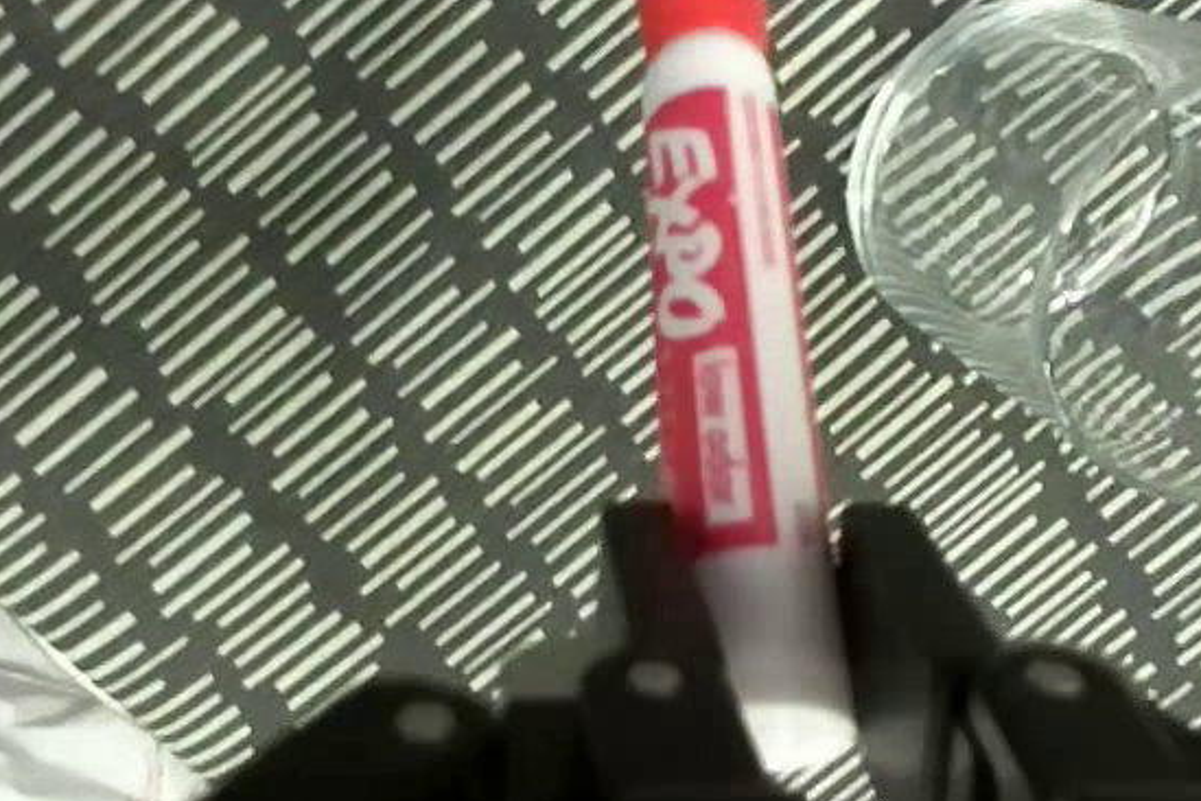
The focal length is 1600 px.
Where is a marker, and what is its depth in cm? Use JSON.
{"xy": [738, 425], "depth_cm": 17.4}
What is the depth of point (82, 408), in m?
0.334
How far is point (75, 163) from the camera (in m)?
0.316
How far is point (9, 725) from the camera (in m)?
0.828
